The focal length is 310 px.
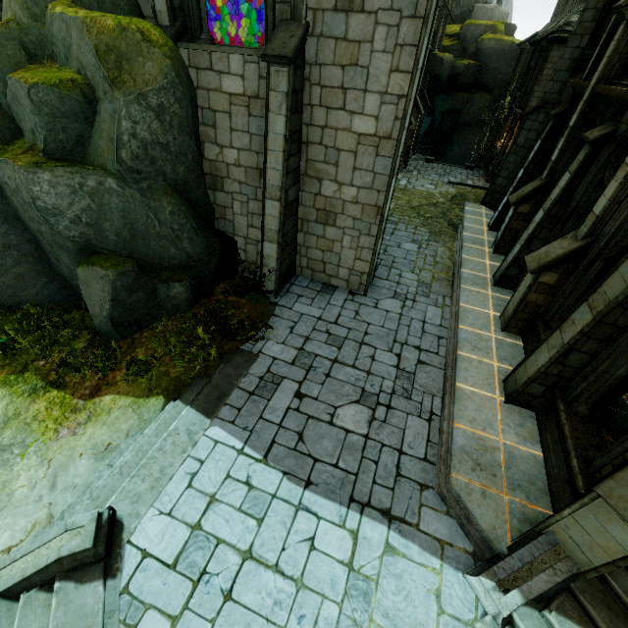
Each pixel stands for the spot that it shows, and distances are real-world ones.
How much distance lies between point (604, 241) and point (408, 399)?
17.3 ft

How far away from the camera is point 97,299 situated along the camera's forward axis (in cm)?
722

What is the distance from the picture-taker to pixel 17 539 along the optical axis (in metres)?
5.34

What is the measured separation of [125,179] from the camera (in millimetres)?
6891

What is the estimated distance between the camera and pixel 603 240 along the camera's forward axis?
6574mm

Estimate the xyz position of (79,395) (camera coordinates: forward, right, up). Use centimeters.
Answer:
(727, -542, -190)

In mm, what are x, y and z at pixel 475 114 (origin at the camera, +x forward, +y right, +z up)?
(33281, 17109, 21165)

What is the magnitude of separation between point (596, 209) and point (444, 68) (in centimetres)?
3136

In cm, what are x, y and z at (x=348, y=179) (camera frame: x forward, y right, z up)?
(841, 93, 361)

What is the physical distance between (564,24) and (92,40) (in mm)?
27764

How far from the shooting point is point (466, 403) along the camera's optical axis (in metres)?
7.00

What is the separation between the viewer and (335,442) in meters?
6.40

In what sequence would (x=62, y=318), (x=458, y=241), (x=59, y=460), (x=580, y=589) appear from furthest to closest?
1. (x=458, y=241)
2. (x=62, y=318)
3. (x=59, y=460)
4. (x=580, y=589)

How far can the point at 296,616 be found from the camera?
4406 millimetres

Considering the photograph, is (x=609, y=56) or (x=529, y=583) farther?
(x=609, y=56)

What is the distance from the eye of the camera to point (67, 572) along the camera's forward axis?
177 inches

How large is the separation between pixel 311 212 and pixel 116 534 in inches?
332

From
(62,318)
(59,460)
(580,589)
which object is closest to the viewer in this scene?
(580,589)

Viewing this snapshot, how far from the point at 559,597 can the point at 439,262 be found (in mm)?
10027

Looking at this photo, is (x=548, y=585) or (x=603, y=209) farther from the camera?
(x=603, y=209)

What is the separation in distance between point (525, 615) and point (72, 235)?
10607 mm

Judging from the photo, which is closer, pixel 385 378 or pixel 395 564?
pixel 395 564

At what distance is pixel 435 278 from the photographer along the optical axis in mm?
11438
